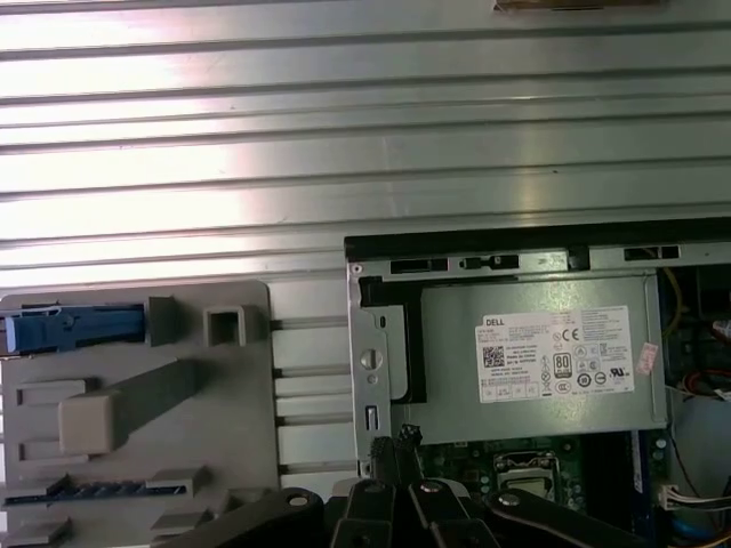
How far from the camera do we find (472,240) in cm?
20.8

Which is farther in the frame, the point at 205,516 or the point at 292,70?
the point at 292,70

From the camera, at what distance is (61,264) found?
37.0 cm

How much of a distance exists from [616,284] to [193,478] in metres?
0.318

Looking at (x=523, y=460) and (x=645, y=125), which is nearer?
(x=523, y=460)

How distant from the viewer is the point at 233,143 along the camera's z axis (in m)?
0.376

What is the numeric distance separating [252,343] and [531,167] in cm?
27.5

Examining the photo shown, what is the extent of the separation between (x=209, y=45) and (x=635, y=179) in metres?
0.379

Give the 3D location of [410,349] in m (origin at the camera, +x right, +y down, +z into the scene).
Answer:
(0.021, 0.032, 0.207)

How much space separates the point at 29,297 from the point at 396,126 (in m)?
0.333

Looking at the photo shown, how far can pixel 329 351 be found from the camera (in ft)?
1.222

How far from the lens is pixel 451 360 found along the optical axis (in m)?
0.218

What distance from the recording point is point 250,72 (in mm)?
377

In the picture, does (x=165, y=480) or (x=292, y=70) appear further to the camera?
(x=292, y=70)

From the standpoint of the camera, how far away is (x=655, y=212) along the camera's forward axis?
0.382 m

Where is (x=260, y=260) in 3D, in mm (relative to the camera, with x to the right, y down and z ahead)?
(-86, -15, 374)

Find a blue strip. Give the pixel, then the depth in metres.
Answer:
(69,329), 0.244 metres

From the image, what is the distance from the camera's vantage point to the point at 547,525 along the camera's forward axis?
0.096m
